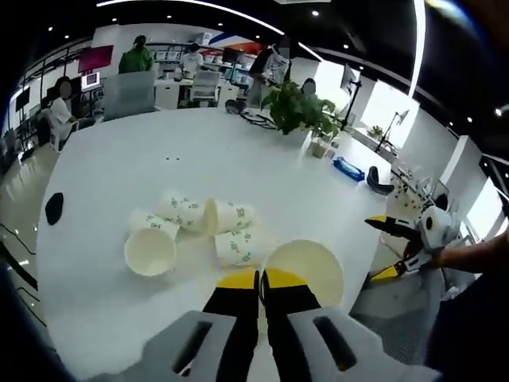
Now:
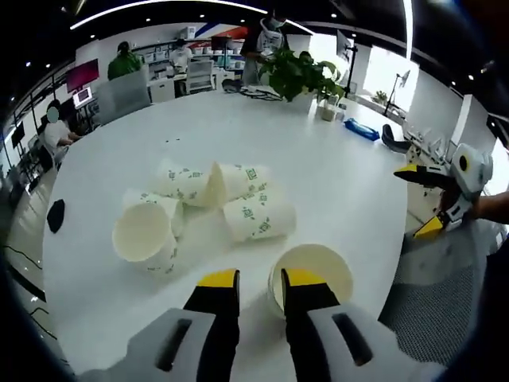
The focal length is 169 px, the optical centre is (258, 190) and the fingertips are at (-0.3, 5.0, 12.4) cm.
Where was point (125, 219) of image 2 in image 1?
[136, 239]
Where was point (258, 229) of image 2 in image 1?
[240, 260]
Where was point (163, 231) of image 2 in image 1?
[169, 254]
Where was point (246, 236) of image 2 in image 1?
[231, 263]
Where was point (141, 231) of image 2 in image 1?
[151, 252]
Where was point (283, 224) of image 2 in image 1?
[260, 258]
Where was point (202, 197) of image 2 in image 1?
[197, 225]
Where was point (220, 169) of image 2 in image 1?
[216, 205]
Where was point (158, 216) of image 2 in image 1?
[165, 241]
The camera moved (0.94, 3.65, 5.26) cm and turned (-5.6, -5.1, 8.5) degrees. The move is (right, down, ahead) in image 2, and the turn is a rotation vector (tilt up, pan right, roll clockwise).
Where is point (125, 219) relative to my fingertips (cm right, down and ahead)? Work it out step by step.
Same point in image 1: (136, 239)
Lens distortion: too large to triangulate
Estimated depth ≈ 14.4 cm
Right of the camera ≈ -14.9 cm
Down from the camera ≈ 3.3 cm
From the fingertips = (right, down, depth) - fingertips = (-14.9, 3.3, 14.4) - (-0.3, 5.0, 12.4) = (-14.6, -1.7, 2.0) cm
Between the fingers? no
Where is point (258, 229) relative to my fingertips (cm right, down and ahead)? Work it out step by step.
Same point in image 1: (240, 260)
Lens distortion: too large to triangulate
Estimated depth ≈ 20.1 cm
Right of the camera = (x - centre x) · depth / focal length = (258 - 258) · 20.1 / 169 = 0.0 cm
Down from the camera = (y - centre y) · depth / focal length = (229 - 190) · 20.1 / 169 = 4.6 cm
From the fingertips = (right, down, depth) - fingertips = (0.0, 4.6, 20.1) - (-0.3, 5.0, 12.4) = (0.3, -0.4, 7.7) cm
Between the fingers? no
